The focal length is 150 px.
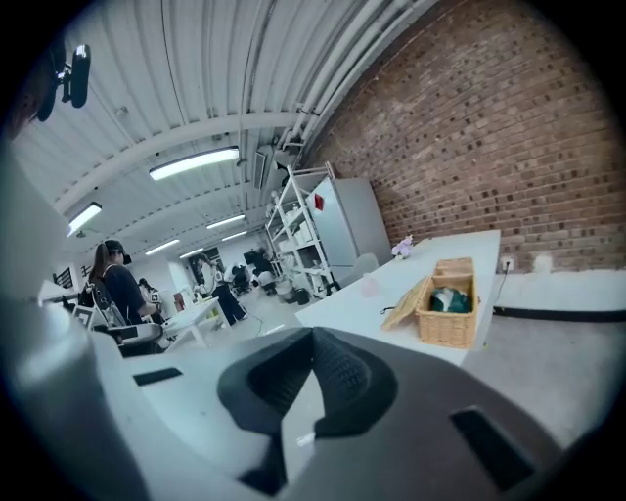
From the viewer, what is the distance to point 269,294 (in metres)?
4.068

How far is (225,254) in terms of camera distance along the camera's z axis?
4183 mm

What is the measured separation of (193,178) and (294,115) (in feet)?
7.016

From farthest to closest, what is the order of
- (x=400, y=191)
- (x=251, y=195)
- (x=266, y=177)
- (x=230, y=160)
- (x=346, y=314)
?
1. (x=251, y=195)
2. (x=266, y=177)
3. (x=230, y=160)
4. (x=400, y=191)
5. (x=346, y=314)

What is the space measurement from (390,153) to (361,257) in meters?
1.077

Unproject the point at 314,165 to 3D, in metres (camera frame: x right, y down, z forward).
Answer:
(0.007, -1.497, 2.306)

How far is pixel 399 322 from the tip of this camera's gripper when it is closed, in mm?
396

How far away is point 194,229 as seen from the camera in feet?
12.853

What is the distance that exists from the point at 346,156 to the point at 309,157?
928 mm

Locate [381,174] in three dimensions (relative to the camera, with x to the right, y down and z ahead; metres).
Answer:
(0.717, -0.836, 1.377)

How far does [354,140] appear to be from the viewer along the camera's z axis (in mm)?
1462

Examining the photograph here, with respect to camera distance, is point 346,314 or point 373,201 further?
point 373,201

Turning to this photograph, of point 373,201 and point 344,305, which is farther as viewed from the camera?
point 373,201

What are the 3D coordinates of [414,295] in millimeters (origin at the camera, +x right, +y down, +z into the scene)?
(272, 112, 350)

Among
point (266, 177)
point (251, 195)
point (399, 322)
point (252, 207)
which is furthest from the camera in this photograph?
point (252, 207)

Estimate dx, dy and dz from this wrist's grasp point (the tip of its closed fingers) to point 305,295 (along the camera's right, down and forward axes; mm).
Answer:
(-151, 723, 2609)

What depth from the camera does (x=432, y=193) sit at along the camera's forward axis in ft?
3.341

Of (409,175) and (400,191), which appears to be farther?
(400,191)

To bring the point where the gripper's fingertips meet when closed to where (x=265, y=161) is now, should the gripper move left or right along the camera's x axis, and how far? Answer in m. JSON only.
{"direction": "left", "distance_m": 0.848}

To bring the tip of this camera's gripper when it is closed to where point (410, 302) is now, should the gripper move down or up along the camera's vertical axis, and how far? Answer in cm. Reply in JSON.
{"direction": "down", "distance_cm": 7.3}

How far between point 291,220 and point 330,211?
1.001 metres

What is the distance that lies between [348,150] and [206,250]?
191.63 inches

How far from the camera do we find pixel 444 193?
36.60 inches

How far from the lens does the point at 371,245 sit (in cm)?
140.5

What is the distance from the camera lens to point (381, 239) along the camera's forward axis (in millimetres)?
1487

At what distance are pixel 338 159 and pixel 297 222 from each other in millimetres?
1174

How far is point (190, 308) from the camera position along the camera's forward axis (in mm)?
1275
